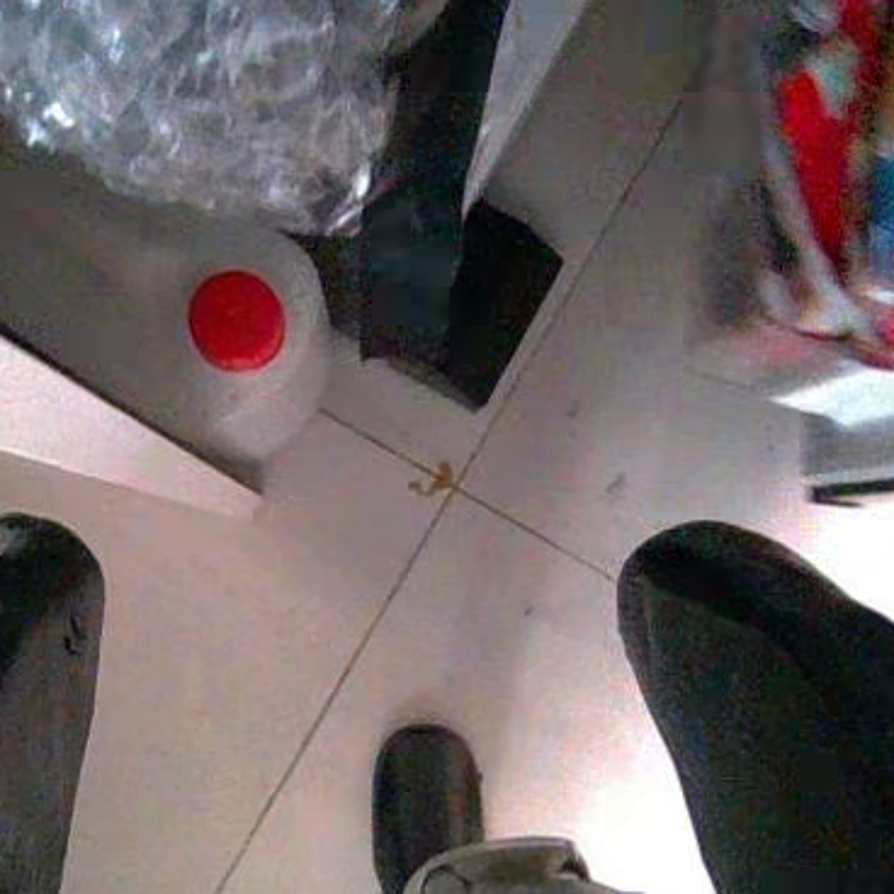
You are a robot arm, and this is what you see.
1. Suppose a toy car drives from the red cap @ (236,312) straight to the photo's left side. Does it have to cross the middle of the photo?
no
2. Suppose the image is cut in two down the middle and only the left piece is saved. Is the red cap @ (236,312) in the saved piece?
yes
